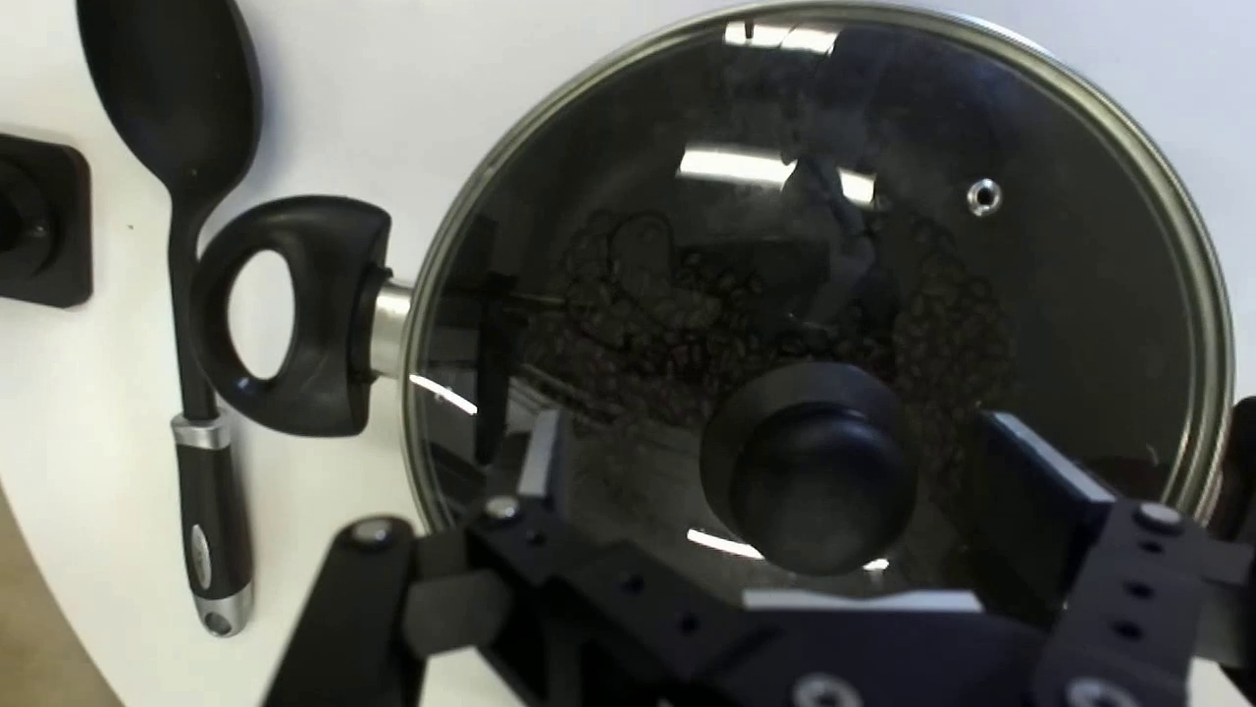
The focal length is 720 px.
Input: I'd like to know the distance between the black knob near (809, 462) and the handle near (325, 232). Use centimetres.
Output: 16.4
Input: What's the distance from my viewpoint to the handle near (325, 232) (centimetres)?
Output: 22.9
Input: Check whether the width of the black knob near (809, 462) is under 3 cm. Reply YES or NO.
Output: NO
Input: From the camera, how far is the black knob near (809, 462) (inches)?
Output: 7.2
